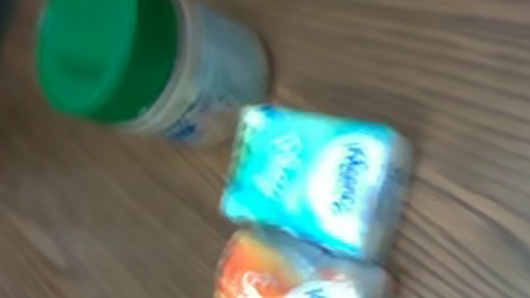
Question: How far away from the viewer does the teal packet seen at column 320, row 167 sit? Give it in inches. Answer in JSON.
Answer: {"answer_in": 8.5}

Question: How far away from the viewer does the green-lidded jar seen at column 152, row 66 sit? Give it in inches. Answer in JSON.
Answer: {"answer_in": 8.5}

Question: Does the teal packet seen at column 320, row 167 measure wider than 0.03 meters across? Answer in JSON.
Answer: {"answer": true}

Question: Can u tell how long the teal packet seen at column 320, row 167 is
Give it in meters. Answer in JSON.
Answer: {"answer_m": 0.075}

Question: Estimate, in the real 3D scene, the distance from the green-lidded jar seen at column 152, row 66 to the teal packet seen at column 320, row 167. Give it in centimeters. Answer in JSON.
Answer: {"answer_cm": 7.7}

